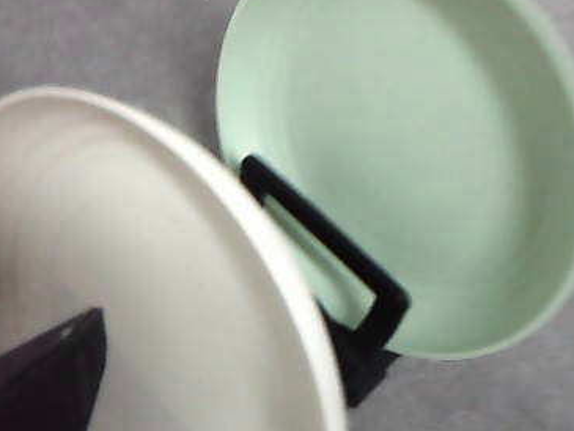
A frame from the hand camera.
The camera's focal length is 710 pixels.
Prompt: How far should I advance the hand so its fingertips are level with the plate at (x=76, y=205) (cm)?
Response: 15.0

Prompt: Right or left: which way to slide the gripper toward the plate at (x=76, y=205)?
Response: left

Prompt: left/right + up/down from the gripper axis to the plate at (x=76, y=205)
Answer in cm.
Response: left: 10.6, down: 3.3

